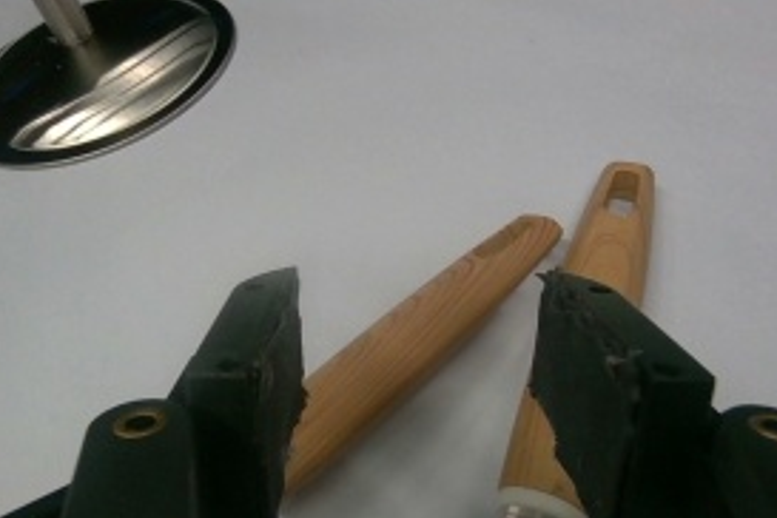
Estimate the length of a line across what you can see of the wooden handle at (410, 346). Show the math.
Real size ≈ 1.9 cm
Opposite edges: (384, 317), (431, 370)
Size in pixels = √((431 − 384)² + (370 − 317)²) = 71 px
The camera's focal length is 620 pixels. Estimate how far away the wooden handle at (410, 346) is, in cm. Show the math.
Distance = focal length × real size / size in pixels = 620 × 1.9 / 71 = 16.6 cm
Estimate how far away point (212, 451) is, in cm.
7.3
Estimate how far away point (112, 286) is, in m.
0.22
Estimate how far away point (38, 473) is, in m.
0.18
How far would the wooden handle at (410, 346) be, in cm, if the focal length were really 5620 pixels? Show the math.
Distance = focal length × real size / size in pixels = 5620 × 1.9 / 71 = 150.4 cm
